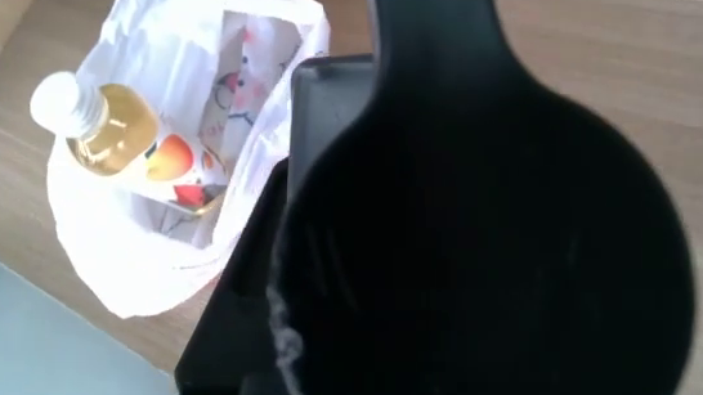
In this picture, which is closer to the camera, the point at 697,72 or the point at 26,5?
the point at 697,72

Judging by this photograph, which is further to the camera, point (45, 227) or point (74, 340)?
point (74, 340)

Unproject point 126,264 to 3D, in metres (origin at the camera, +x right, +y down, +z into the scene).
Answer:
(-0.177, 0.053, 0.325)

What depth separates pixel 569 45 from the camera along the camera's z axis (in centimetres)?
37.4

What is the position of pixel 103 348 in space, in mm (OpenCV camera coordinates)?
(-697, 424, 1157)

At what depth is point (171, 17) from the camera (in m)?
0.39

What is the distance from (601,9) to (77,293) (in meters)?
0.55

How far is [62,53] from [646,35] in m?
0.64

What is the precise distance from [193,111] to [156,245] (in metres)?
0.15

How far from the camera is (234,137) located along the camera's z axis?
41.4 cm

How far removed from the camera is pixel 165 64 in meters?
0.42

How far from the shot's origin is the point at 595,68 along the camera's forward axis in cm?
36.2

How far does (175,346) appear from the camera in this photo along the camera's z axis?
14.18 inches

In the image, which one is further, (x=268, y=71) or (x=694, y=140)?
(x=268, y=71)

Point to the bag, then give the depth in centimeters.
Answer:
(140, 236), 34.5 centimeters

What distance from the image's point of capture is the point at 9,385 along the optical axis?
1.17 m

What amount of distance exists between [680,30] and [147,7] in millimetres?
463

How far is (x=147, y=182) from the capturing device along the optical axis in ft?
1.03
